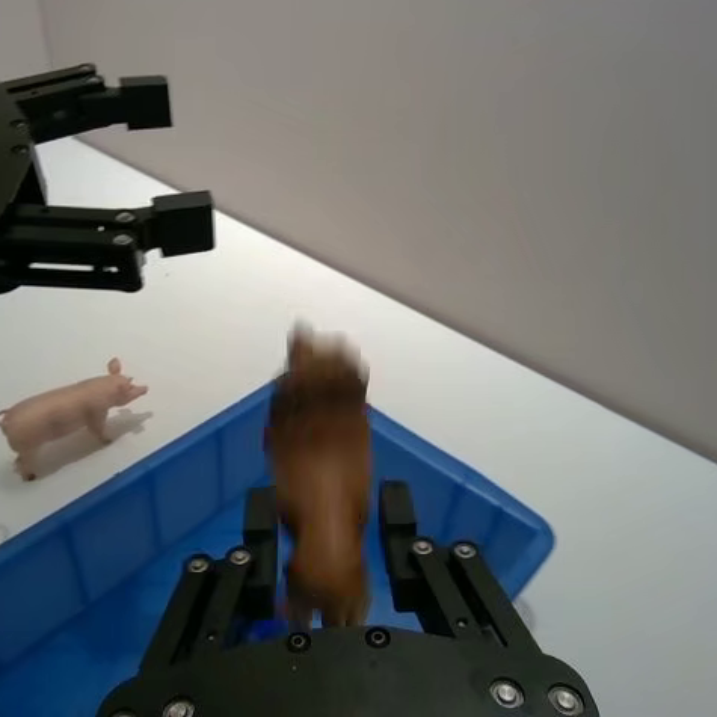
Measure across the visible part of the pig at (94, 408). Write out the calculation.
True span ≈ 8.9 cm
Edges: (11, 447), (141, 386)
Span in pixels = sqrt((141 - 11)^2 + (447 - 386)^2) = 144 px
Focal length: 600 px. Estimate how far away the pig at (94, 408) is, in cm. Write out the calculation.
Depth = focal length * true span / span in pixels = 600 * 8.9 / 144 = 37.1 cm
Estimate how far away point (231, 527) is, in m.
0.356
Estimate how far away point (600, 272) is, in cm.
45.2
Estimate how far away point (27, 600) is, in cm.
27.2
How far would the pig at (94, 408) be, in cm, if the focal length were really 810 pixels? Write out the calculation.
Depth = focal length * true span / span in pixels = 810 * 8.9 / 144 = 50.1 cm
